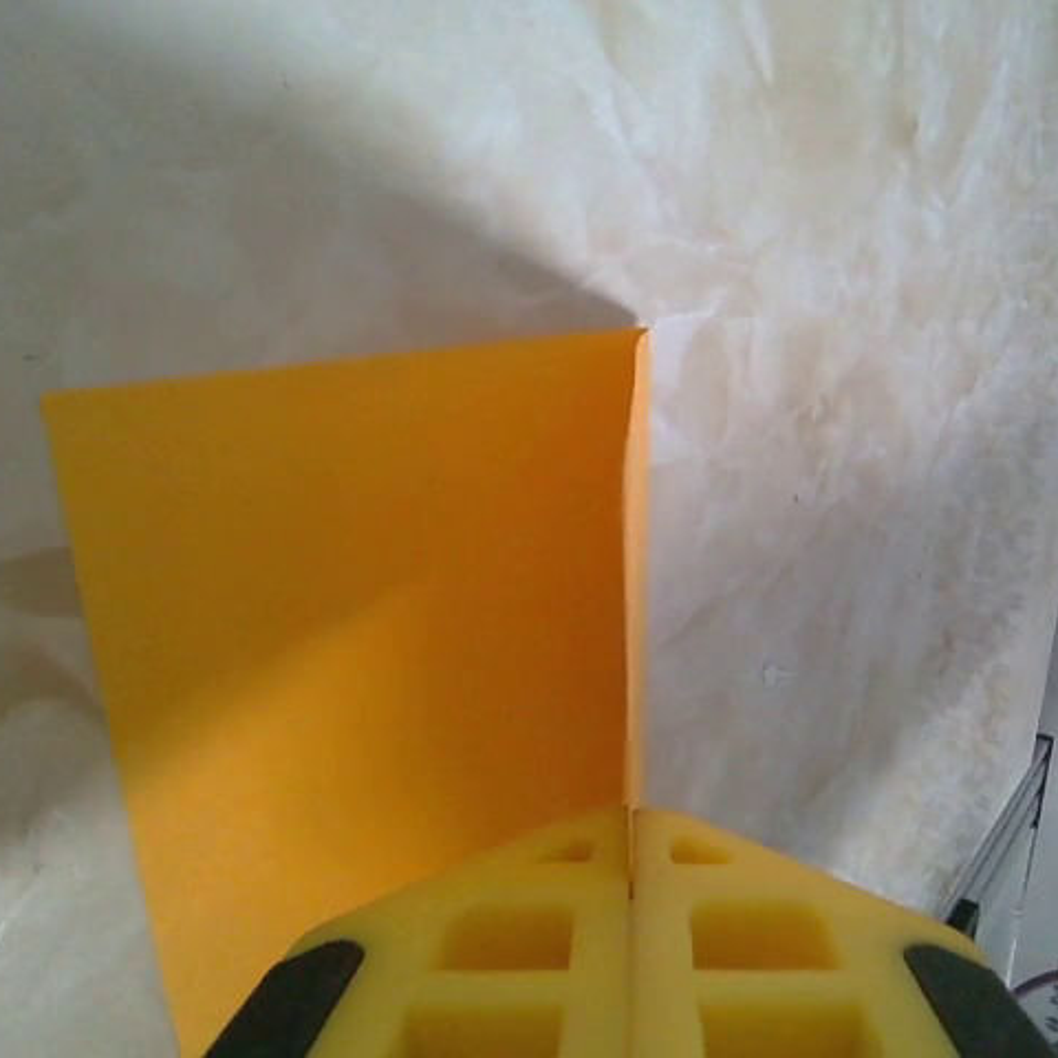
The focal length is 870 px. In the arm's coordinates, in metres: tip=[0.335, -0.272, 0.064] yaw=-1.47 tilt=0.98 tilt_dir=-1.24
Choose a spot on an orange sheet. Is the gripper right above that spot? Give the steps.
Orange sheet: at (353, 662)
Spot straight below the gripper: (348, 730)
Gap right in the image ≈ 0.002 m
Gap up in the image ≈ 0.010 m
Image right, in the arm's axes = (cos(yaw), sin(yaw)) = (cos(-1.47), sin(-1.47)) = (0.101, -0.995)
Image up, in the arm's axes = (-sin(yaw), cos(yaw)) = (0.995, 0.101)
Move = gap right * image right + gap up * image up = 0.002 * (0.101, -0.995) + 0.010 * (0.995, 0.101) = (0.010, -0.001) m
New position = tip + move = (0.335, -0.272) + (0.010, -0.001) = (0.345, -0.273) m
Length of the move = sqrt(0.010^2 + (-0.001)^2) = 0.010 m
Lined up (within 0.02 m)? 0.010 < 0.02, so yes
